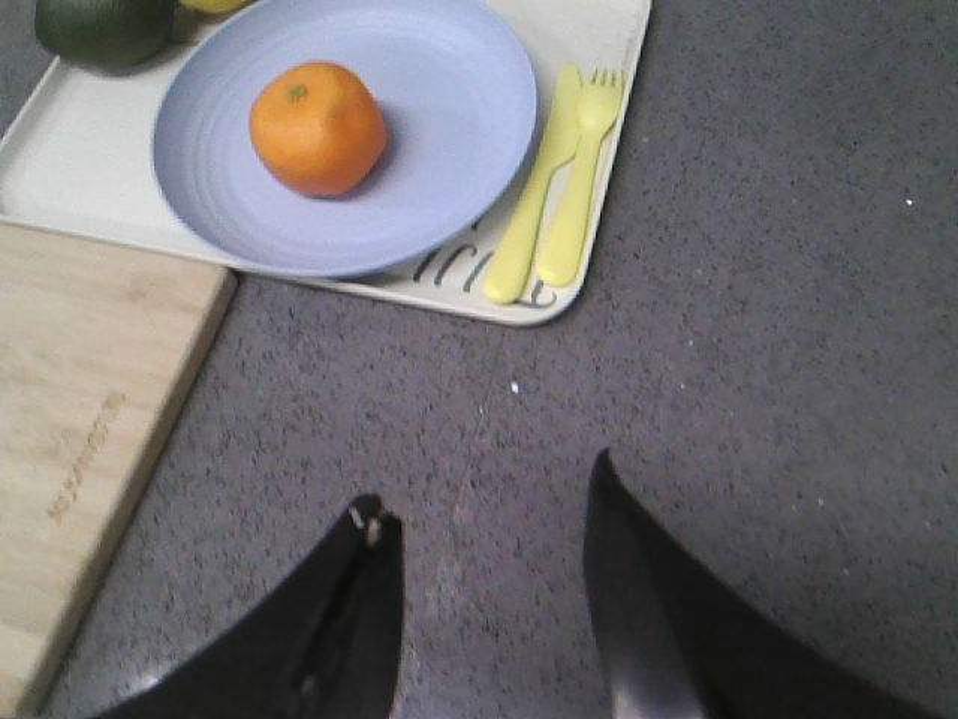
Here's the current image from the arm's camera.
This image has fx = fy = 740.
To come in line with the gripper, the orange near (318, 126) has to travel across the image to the right.
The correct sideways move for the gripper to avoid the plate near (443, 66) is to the right.
